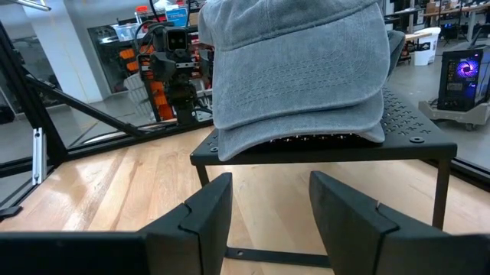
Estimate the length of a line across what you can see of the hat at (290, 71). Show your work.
Real span ≈ 14.5 cm
Edge pixels: (213, 81), (389, 60)
Apparent span = √((389 - 213)² + (81 - 60)²) = 177 px
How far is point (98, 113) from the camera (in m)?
0.666
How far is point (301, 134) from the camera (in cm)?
16.3
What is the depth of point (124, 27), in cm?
250.7
